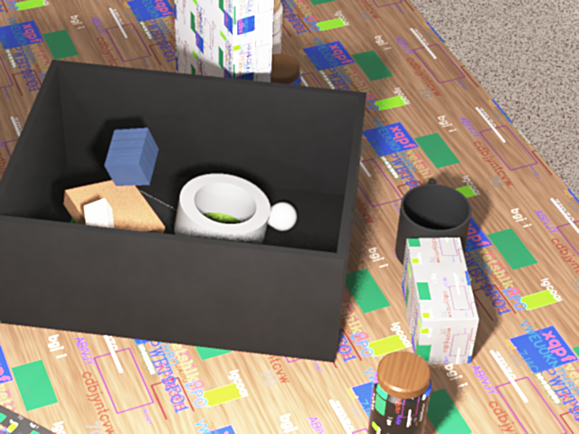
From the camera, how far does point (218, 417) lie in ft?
4.969

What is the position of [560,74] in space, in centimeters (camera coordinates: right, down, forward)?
(62.5, -32.9, 311.6)

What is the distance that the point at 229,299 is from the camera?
1.529 metres

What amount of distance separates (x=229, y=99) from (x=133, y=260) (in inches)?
11.73

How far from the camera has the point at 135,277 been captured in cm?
152.3

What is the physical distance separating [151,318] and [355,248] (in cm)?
29.9

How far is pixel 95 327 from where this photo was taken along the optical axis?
159.0 cm

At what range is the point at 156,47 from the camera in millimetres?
2023

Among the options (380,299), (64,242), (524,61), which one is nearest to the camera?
(64,242)

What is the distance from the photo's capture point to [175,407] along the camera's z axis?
1523 millimetres

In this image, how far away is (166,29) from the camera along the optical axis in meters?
2.058

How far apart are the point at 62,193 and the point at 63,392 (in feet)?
1.106

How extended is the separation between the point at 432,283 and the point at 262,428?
261mm

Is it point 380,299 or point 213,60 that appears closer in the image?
point 380,299

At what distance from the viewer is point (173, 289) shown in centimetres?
153.0

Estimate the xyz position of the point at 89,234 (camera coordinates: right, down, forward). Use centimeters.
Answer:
(-22.1, 1.9, 148.6)
